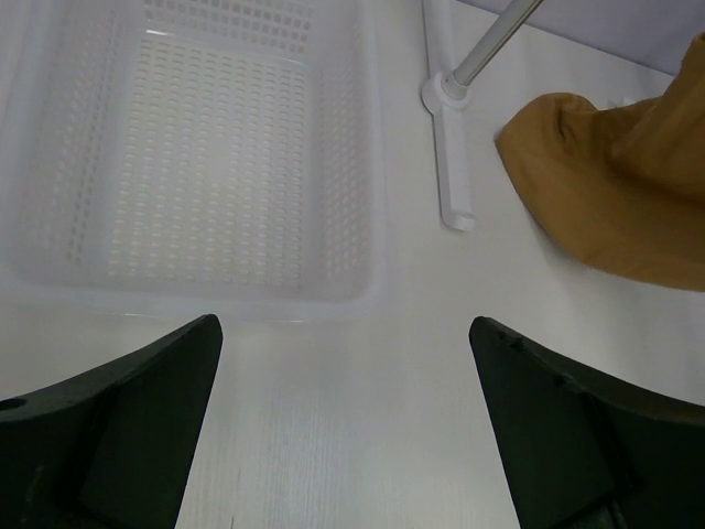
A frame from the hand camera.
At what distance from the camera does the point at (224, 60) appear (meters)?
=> That's 0.455m.
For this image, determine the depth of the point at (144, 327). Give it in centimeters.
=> 36.1cm or so.
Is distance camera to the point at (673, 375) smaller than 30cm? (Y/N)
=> N
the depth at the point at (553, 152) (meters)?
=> The depth is 0.552m.
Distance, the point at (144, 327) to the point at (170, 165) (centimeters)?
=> Best guess: 15.3cm.
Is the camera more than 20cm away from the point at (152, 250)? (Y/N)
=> Y
